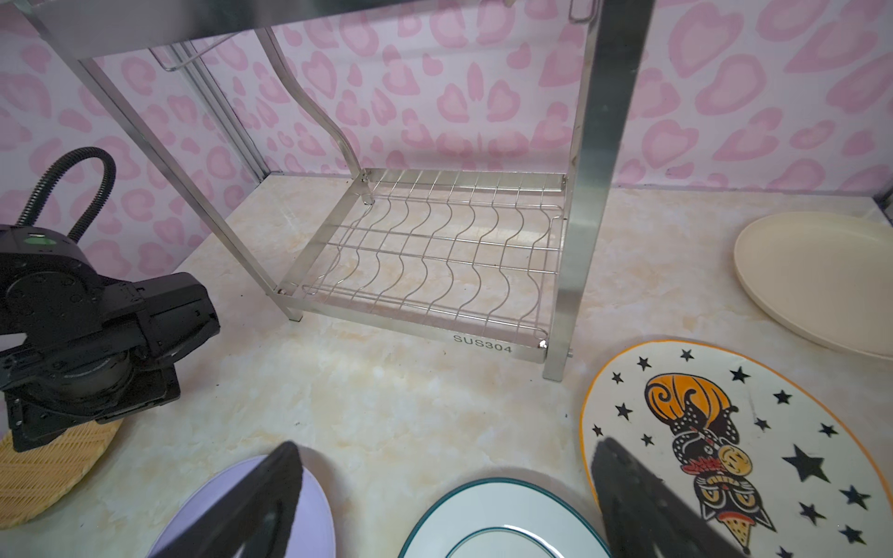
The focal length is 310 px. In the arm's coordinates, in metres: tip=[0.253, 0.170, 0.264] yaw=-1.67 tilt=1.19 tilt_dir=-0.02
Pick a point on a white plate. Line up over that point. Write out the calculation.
White plate: pixel (494, 518)
Where the gripper would land: (495, 533)
Gap right in the image ≈ 0.000 m
Gap up in the image ≈ 0.010 m
Image right, in the arm's axes = (cos(yaw), sin(yaw)) = (cos(-1.67), sin(-1.67)) = (-0.099, -0.995)
Image up, in the arm's axes = (-sin(yaw), cos(yaw)) = (0.995, -0.099)
Move = gap right × image right + gap up × image up = 0.000 × (-0.099, -0.995) + 0.010 × (0.995, -0.099) = (0.010, -0.001) m
Target = tip + move = (0.253, 0.170) + (0.010, -0.001) = (0.263, 0.169) m
Length of the move = √(0.010² + (-0.001)²) = 0.010 m
Lined up before moving (within 0.02 m)? 0.010 < 0.02, so yes
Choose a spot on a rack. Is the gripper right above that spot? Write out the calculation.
Rack: pixel (454, 256)
Where the gripper would land: (495, 533)
Gap right in the image ≈ -0.026 m
Gap up in the image ≈ 0.331 m
Image right, in the arm's axes = (cos(yaw), sin(yaw)) = (cos(-1.67), sin(-1.67)) = (-0.099, -0.995)
Image up, in the arm's axes = (-sin(yaw), cos(yaw)) = (0.995, -0.099)
Move = gap right × image right + gap up × image up = -0.026 × (-0.099, -0.995) + 0.331 × (0.995, -0.099) = (0.332, -0.007) m
Target = tip + move = (0.253, 0.170) + (0.332, -0.007) = (0.585, 0.163) m
Length of the move = √(0.332² + (-0.007)²) = 0.332 m
Lined up (within 0.02 m)? 0.332 ≥ 0.02, so no
